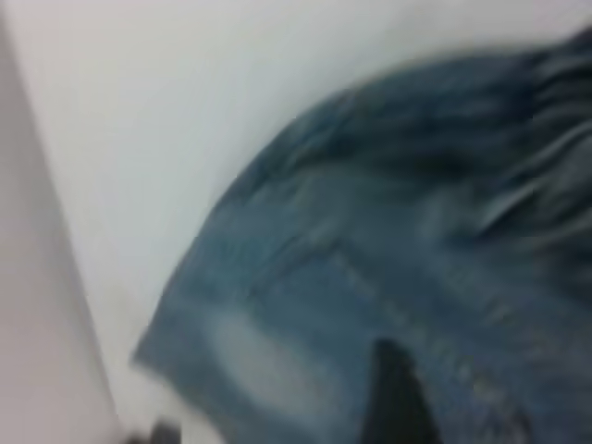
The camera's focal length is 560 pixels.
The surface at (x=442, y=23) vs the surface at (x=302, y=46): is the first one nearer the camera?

yes

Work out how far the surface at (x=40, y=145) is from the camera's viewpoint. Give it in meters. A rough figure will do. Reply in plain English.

The depth is 0.40 m.

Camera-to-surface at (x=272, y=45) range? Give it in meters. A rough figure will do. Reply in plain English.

About 0.20 m from the camera.

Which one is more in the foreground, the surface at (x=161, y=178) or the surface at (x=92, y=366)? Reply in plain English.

Looks like the surface at (x=161, y=178).

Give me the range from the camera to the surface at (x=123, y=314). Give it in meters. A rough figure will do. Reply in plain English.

I'd estimate 0.52 m.

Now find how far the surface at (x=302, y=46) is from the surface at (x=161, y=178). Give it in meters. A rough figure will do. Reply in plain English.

I'd say 0.15 m.

